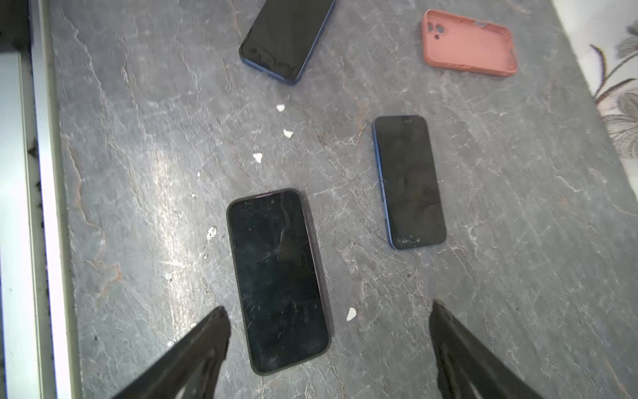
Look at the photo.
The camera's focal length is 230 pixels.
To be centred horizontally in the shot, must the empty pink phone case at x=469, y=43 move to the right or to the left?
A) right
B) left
B
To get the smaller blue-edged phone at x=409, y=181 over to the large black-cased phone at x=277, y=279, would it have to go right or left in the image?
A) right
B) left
B
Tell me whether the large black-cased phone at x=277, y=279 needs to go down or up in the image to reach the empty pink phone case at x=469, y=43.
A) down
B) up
B
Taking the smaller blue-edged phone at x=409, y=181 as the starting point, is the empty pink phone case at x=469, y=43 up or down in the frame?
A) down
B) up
B
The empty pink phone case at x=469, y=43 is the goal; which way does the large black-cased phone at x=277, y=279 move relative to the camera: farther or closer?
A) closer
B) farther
B
